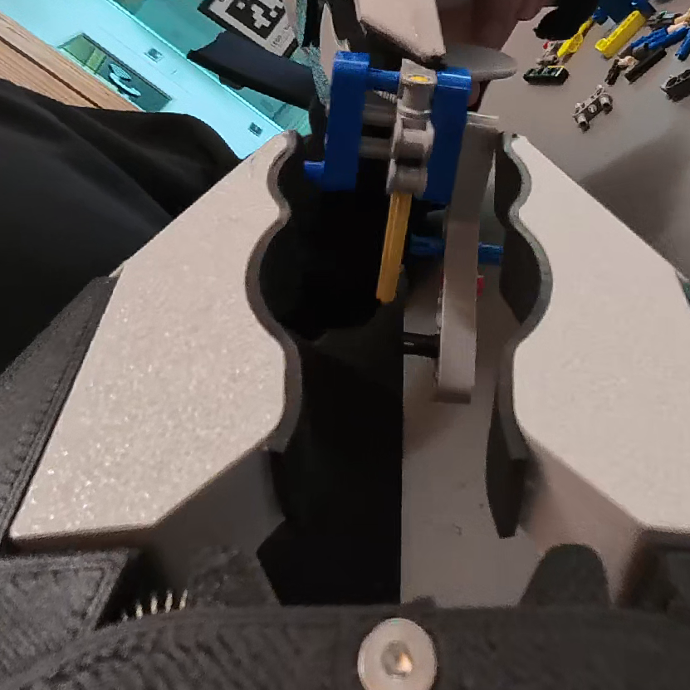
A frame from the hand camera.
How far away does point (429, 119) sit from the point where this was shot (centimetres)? 14
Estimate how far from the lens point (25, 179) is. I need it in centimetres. 33
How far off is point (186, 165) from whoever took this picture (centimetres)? 42
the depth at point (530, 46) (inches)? 19
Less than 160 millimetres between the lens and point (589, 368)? yes
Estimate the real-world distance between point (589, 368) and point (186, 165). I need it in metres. 0.39
